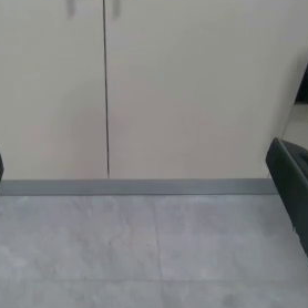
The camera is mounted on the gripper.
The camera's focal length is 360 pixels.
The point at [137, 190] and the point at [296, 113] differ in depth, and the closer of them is the point at [296, 113].
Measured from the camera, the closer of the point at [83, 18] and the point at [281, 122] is the point at [83, 18].
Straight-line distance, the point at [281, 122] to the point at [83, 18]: 0.512 m.
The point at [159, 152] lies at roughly 0.907 m from the camera.
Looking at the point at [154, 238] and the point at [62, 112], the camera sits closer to the point at [62, 112].
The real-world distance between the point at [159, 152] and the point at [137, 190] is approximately 0.191 m.
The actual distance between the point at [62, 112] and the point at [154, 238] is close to 0.404 m.
